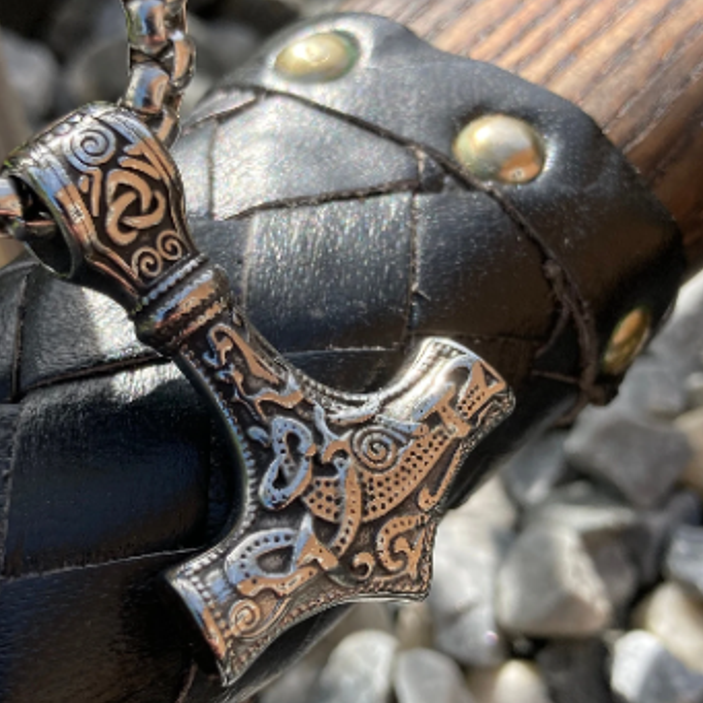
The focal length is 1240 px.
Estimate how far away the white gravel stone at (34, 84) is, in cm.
28.7
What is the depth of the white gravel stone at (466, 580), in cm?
18.7
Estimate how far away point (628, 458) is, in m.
0.198
